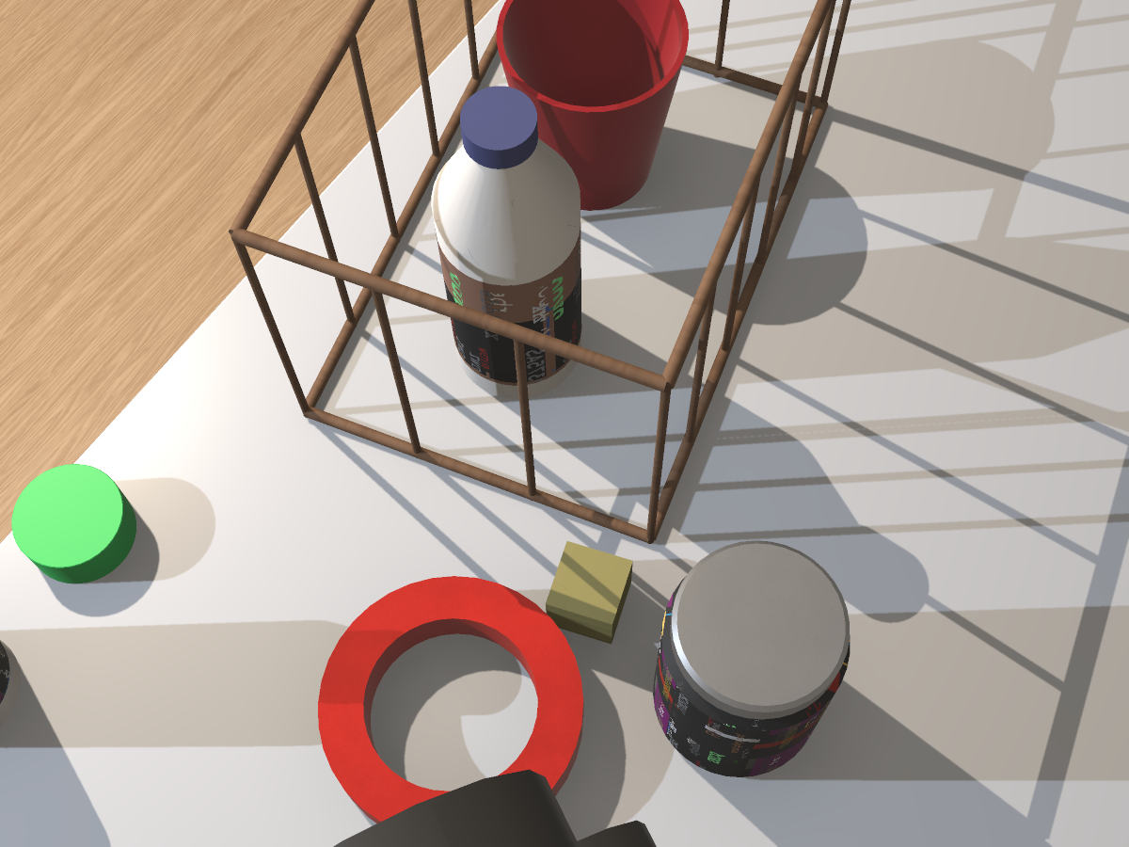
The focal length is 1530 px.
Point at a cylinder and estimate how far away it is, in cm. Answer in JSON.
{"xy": [74, 523], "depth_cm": 70.2}
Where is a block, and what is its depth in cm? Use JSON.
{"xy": [589, 592], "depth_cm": 67.7}
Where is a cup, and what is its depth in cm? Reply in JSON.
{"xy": [596, 73], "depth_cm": 79.3}
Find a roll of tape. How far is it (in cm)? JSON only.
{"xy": [422, 622], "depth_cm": 68.0}
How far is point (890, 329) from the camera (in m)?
0.764
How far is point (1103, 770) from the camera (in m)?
0.673
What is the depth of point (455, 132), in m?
0.816
